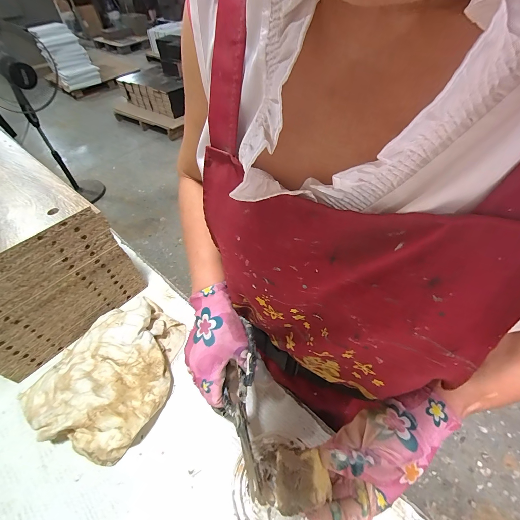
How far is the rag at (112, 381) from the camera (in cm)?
39.3
